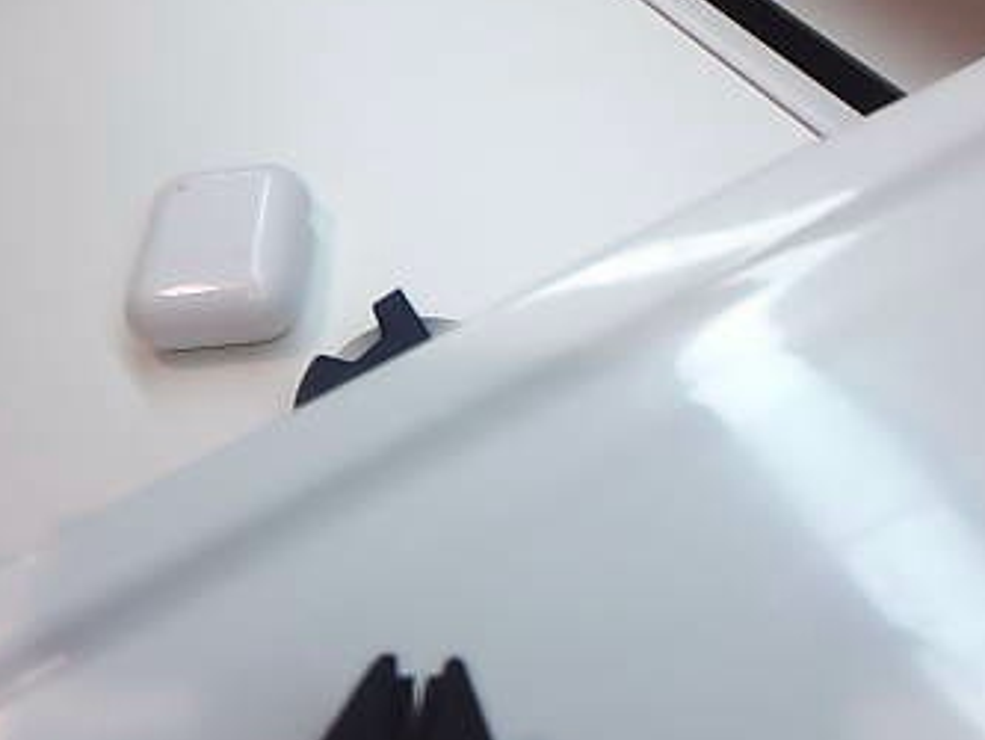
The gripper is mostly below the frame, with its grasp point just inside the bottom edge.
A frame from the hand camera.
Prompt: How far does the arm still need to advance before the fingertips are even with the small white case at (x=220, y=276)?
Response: around 8.5 in

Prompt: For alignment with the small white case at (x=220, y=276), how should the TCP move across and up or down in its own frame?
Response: 3.1 in left / 4.5 in down

